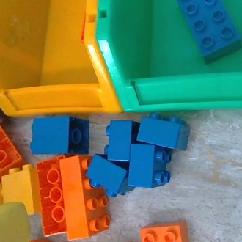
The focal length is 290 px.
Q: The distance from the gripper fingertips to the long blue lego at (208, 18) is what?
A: Approximately 6.8 in
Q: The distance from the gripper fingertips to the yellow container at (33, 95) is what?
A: Approximately 7.5 in
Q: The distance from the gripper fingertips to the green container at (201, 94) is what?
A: Approximately 4.7 in
